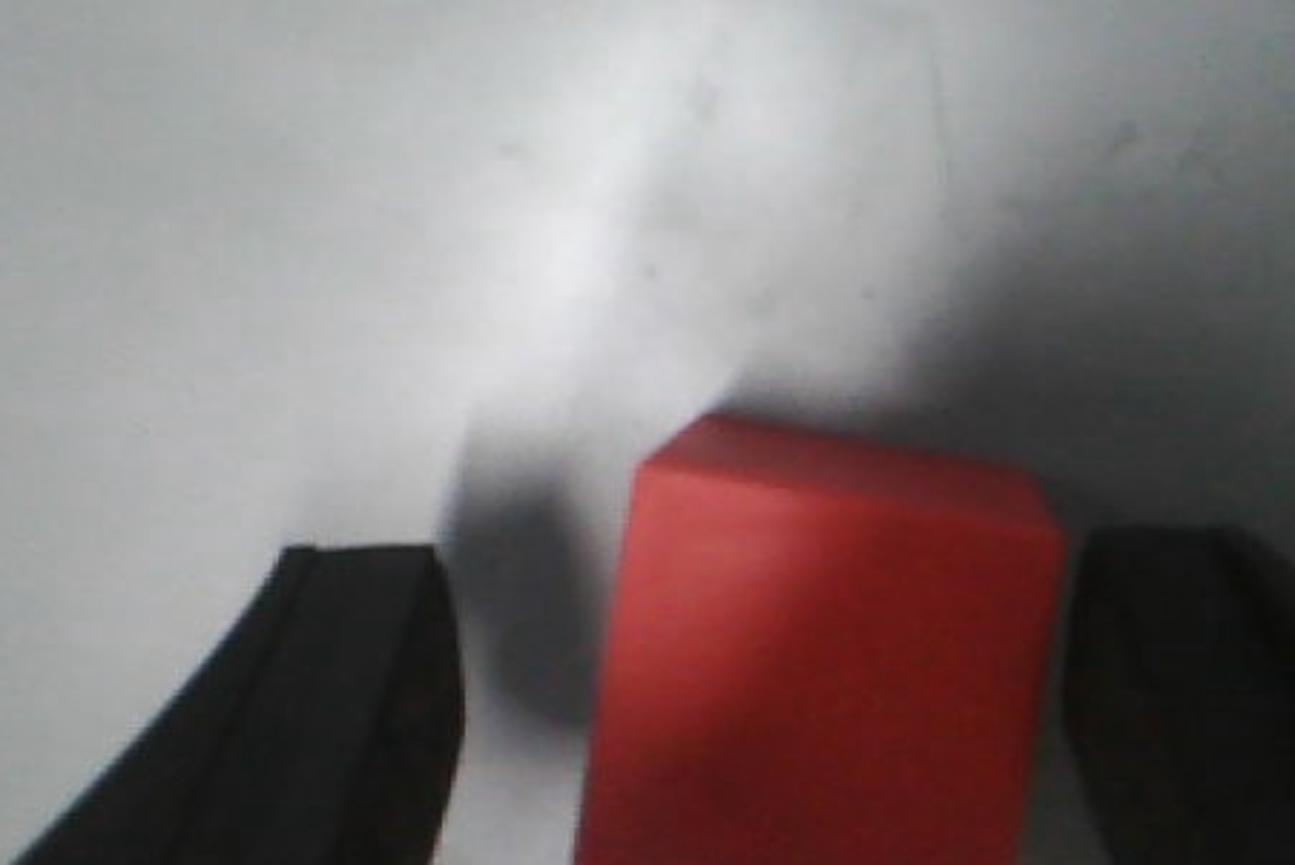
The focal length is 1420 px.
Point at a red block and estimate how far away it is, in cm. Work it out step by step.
Location: (834, 636)
Edges: (609, 642), (1036, 719)
Span in pixels = √((1036 − 609)² + (719 − 642)²) = 434 px
Physical span ≈ 3.2 cm
Distance = focal length × physical span / span in pixels = 1420 × 3.2 / 434 = 10.5 cm
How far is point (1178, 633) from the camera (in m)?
0.10
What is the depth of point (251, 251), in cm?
16.4
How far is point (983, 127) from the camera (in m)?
0.15
